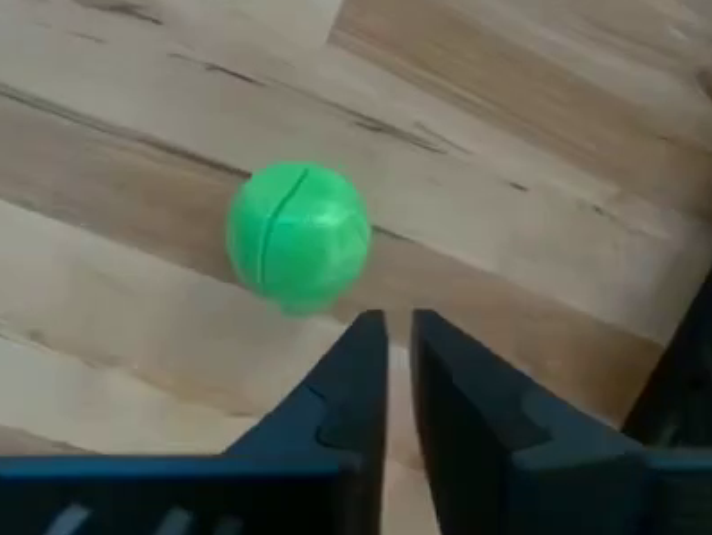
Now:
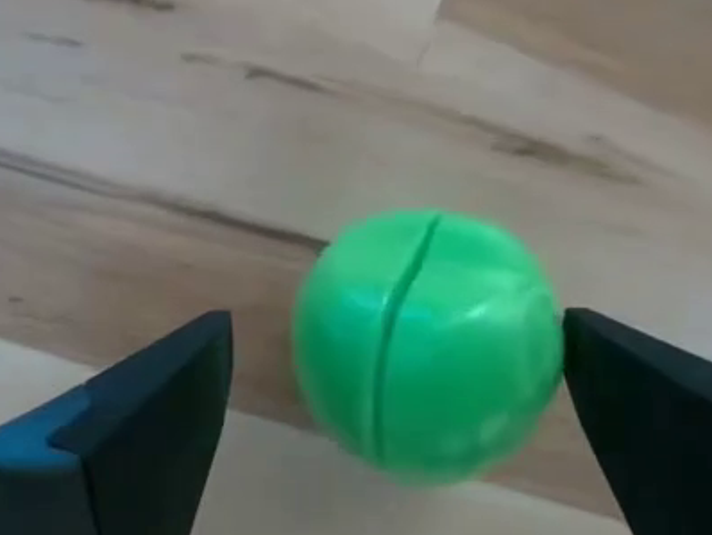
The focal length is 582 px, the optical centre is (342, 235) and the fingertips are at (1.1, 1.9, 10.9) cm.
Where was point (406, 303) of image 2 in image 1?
[281, 213]
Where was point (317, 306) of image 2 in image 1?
[240, 213]
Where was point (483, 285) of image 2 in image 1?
[321, 207]
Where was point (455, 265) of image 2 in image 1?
[310, 196]
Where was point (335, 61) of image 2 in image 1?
[262, 65]
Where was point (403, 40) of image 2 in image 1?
[305, 55]
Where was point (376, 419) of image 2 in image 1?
[263, 269]
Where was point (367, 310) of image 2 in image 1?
[261, 216]
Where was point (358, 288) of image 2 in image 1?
[260, 205]
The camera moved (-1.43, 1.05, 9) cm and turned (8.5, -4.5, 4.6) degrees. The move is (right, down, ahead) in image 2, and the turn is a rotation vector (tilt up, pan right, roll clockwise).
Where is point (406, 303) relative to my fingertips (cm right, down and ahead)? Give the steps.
Same point in image 1: (281, 213)
Lens distortion: small
With the camera's turn undone = (281, 213) rotated by (-8.5, 4.5, -4.6) degrees = (329, 303)
Disparity in x = 329 - 406 = -77 px
Pixels from centre = 329 - 342 = -13 px
Depth = (focal length * move right - pixels from centre * move ahead) / disparity = (582 * (-1.43) - (-13) * 9) / (-77) = (-832.26 - (-117)) / (-77) = -715.26 / (-77) = 9.3 cm
Right of the camera = (x - centre x) * depth / focal length = (406 - 342) * 9.3 / 582 = 1.0 cm
Down from the camera = (y - centre y) * depth / focal length = (303 - 235) * 9.3 / 582 = 1.1 cm
Offset = (right, down, depth) - fingertips = (1.0, 1.1, 9.3) - (1.1, 1.9, 10.9) = (-0.1, -0.8, -1.6) cm
Would the fingertips close on that exact spot? maybe
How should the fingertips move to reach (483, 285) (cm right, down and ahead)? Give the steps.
Same point in image 1: (321, 207)
Lens distortion: small
With the camera's turn undone = (321, 207) rotated by (-8.5, 4.5, -4.6) degrees = (368, 293)
Disparity in x = 368 - 483 = -115 px
Pixels from centre = 368 - 342 = 26 px
Depth = (focal length * move right - pixels from centre * move ahead) / disparity = (582 * (-1.43) - 26 * 9) / (-115) = (-832.26 - 234) / (-115) = -1066.26 / (-115) = 9.3 cm
Right of the camera = (x - centre x) * depth / focal length = (483 - 342) * 9.3 / 582 = 2.3 cm
Down from the camera = (y - centre y) * depth / focal length = (285 - 235) * 9.3 / 582 = 0.8 cm
Offset = (right, down, depth) - fingertips = (2.3, 0.8, 9.3) - (1.1, 1.9, 10.9) = (1.2, -1.1, -1.6) cm
Would the fingertips close on that exact spot? maybe
